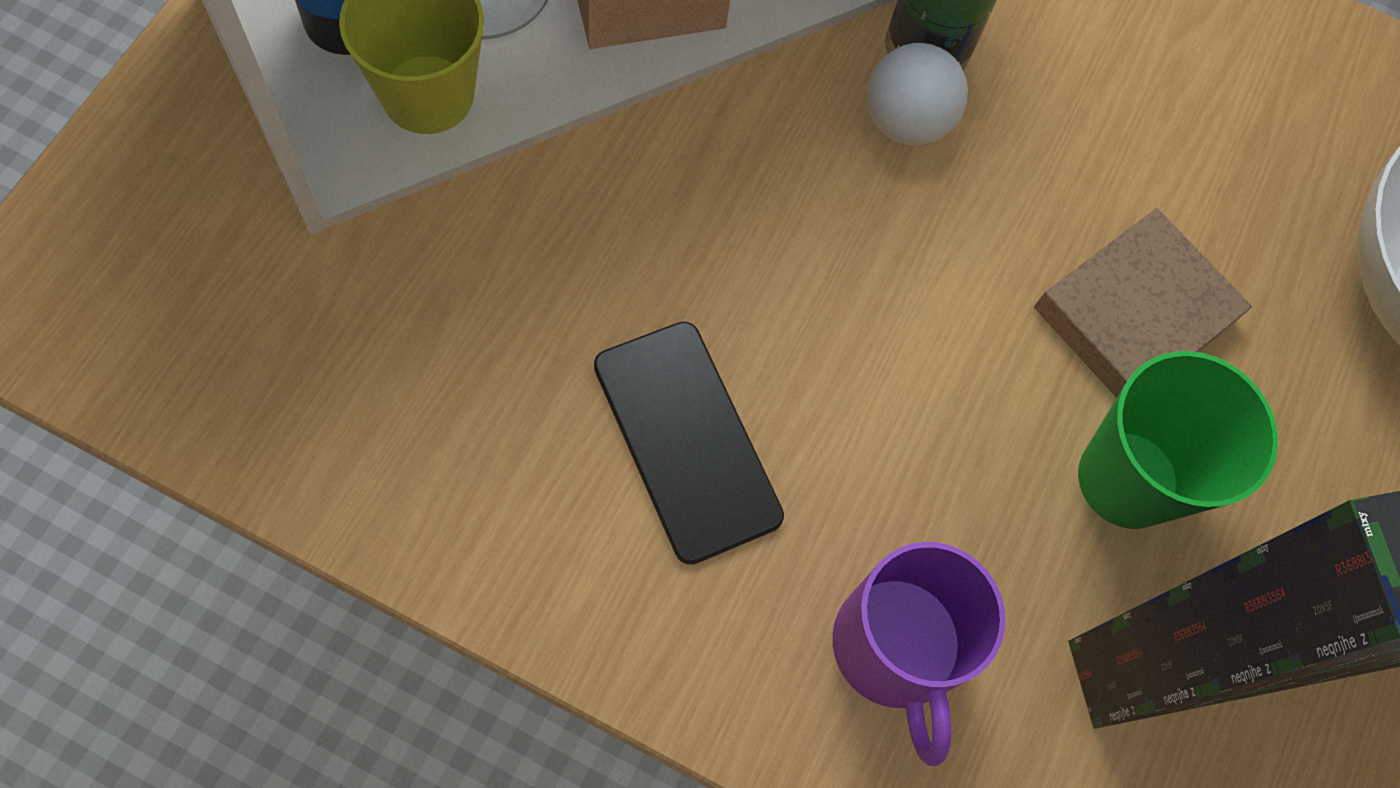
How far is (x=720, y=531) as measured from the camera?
785mm

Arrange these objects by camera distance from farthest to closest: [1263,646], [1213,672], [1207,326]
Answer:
[1207,326] → [1213,672] → [1263,646]

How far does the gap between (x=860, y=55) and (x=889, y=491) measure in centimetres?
31.9

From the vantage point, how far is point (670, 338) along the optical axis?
0.826m

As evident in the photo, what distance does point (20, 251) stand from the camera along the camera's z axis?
82.2cm

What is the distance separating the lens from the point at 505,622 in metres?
0.765

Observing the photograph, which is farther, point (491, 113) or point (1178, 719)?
point (491, 113)

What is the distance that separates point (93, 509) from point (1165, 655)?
143.4 cm

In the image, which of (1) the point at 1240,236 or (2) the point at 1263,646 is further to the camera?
(1) the point at 1240,236

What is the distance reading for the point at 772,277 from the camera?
0.855 meters

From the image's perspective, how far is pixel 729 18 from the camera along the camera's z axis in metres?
0.911

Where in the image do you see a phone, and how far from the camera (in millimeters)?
[688, 442], 803 millimeters

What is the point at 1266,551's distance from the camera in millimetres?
554

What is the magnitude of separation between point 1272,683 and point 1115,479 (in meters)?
0.149

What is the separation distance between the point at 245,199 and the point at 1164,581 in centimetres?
63.0

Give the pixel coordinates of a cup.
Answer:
[417,52]

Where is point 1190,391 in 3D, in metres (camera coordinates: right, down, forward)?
(0.291, -0.001, 0.775)

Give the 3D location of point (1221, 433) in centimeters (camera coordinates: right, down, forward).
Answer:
(31.0, 2.3, 77.6)

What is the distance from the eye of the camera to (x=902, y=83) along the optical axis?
84.3cm
